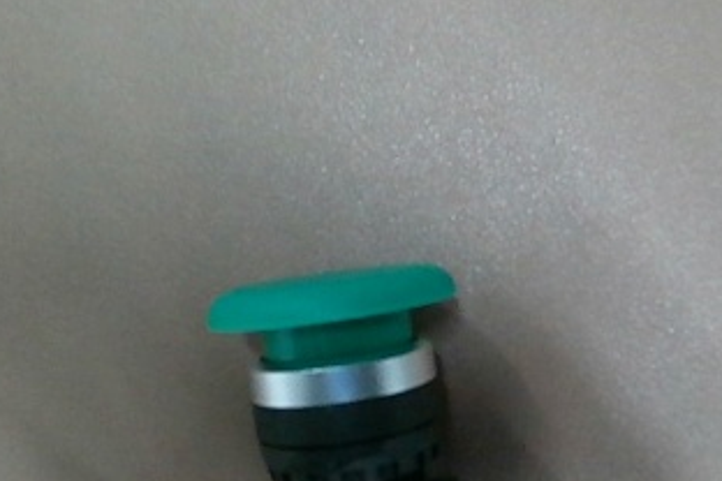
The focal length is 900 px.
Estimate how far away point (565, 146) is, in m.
0.15
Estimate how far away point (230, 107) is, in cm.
15.4
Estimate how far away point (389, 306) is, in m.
0.12
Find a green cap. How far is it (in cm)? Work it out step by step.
Position in the image: (334, 315)
Edge pixels: (327, 273), (340, 364)
Apparent span = √((340 − 327)² + (364 − 273)²) = 92 px
Real span ≈ 1.3 cm
Distance from the camera = focal length × real span ÷ apparent span = 900 × 1.3 ÷ 92 = 12.7 cm
